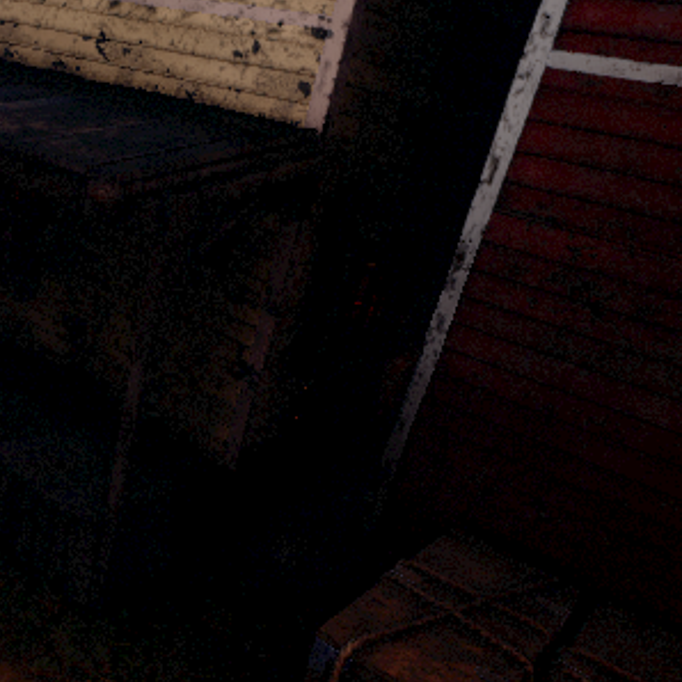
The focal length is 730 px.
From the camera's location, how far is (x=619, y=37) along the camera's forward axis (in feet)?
18.6

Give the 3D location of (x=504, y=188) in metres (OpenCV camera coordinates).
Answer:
(1.14, -1.06, 6.07)

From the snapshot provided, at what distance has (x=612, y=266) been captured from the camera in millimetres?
5739

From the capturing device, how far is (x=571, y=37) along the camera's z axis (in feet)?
19.1

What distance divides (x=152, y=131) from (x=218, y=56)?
1463 millimetres

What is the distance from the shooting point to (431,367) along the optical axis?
6.38m

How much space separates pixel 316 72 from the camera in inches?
259

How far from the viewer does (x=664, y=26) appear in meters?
5.55

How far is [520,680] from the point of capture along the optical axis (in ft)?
13.5

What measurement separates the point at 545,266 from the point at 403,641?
3087mm

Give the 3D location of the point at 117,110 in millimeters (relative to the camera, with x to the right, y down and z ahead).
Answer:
(-1964, -1942, 6483)

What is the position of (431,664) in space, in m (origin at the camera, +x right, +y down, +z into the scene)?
(0.49, 1.79, 3.95)

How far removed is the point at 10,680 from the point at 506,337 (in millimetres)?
4688

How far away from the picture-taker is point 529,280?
19.7 ft

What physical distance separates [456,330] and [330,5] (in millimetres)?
2791

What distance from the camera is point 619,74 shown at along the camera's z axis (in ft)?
18.6
